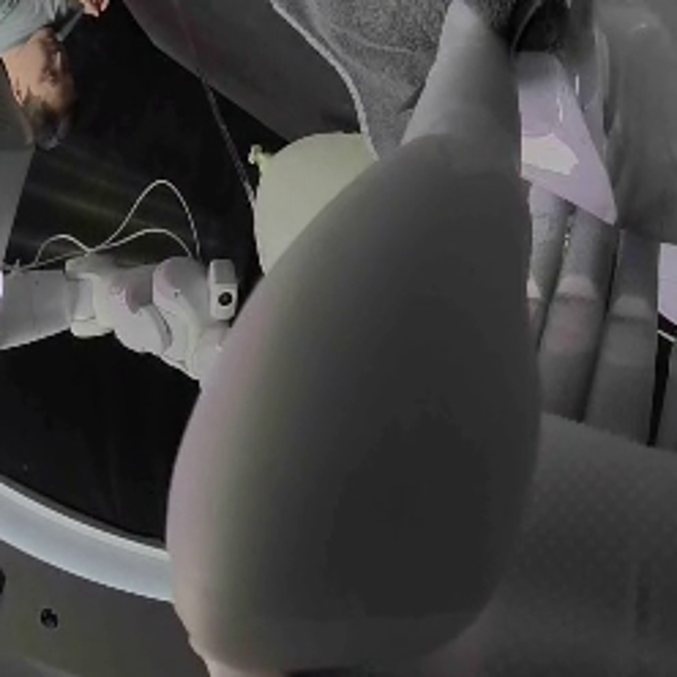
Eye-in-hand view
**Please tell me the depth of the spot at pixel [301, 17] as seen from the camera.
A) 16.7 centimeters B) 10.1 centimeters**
A

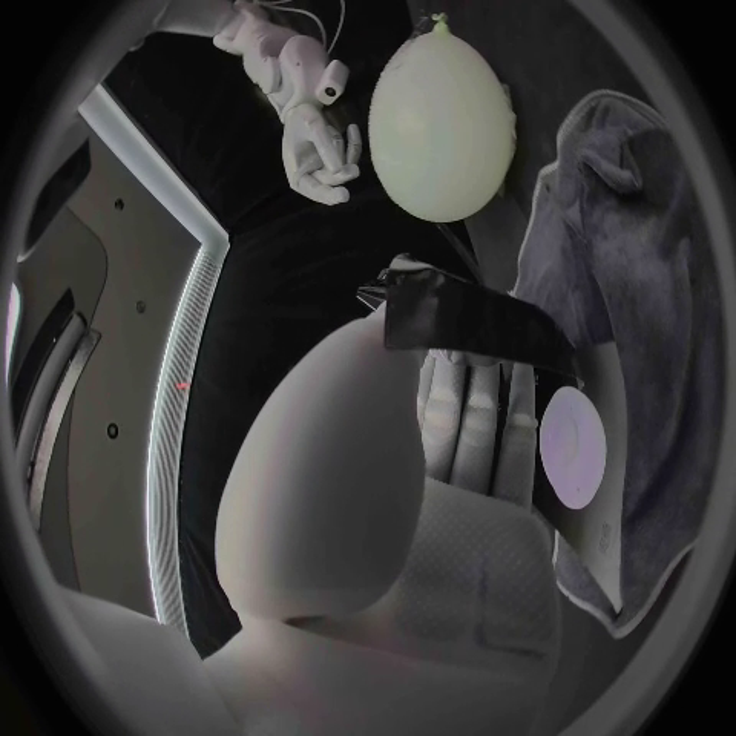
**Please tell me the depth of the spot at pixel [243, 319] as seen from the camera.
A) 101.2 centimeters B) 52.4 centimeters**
A

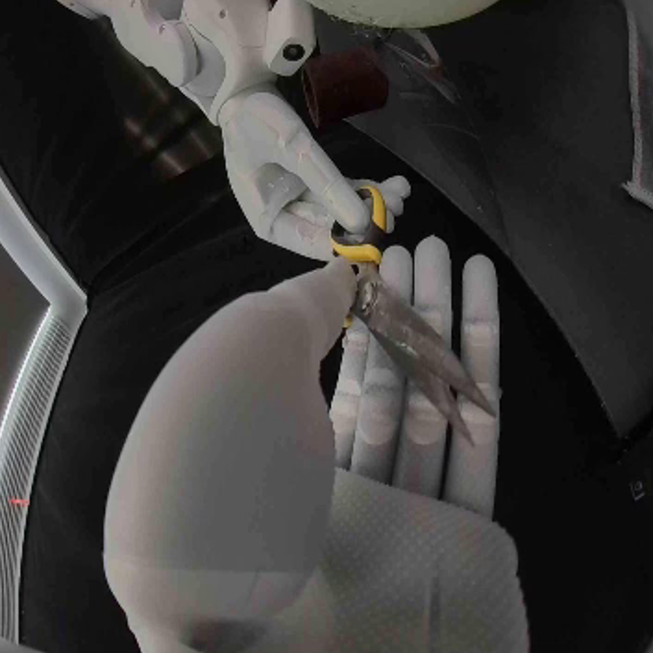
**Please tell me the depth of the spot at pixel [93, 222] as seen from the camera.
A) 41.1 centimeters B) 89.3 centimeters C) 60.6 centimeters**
B

